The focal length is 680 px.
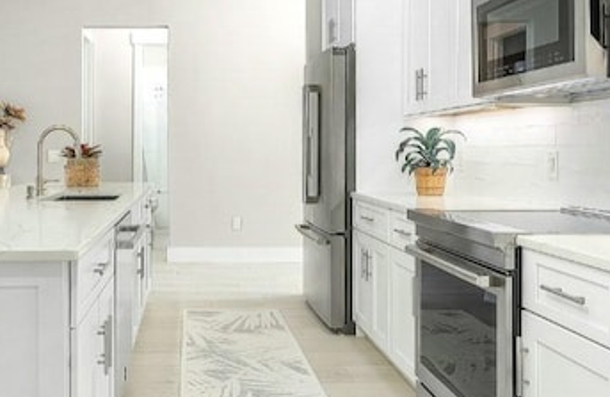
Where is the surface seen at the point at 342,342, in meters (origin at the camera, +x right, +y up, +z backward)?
(0.20, -0.80, -3.87)

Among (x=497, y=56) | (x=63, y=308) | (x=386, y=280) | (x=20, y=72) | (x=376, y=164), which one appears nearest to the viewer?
(x=63, y=308)

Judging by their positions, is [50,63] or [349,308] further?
[50,63]

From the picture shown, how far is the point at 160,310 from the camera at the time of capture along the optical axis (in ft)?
14.8

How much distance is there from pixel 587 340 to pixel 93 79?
658 centimetres

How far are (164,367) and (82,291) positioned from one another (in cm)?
165

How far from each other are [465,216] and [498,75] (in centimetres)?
52

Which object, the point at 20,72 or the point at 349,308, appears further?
the point at 20,72

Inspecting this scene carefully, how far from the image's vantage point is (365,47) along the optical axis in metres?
3.90

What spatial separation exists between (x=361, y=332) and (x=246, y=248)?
2.76 m

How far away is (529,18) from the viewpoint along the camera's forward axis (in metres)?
2.23

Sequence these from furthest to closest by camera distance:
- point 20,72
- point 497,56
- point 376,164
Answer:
point 20,72 → point 376,164 → point 497,56

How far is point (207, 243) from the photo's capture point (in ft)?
21.6

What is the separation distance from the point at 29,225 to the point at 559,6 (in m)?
1.70

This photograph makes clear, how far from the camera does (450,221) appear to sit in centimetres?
227

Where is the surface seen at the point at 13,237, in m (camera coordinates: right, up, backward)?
(-0.78, -0.11, -1.77)

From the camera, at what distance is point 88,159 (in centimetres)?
376

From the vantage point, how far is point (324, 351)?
369 cm

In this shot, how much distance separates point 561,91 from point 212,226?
459cm

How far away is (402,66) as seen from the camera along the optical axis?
388 centimetres

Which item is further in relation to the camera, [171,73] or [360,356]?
[171,73]

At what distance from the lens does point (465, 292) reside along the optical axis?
224cm

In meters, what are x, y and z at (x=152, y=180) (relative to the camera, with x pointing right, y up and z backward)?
(-1.92, 0.22, -8.37)
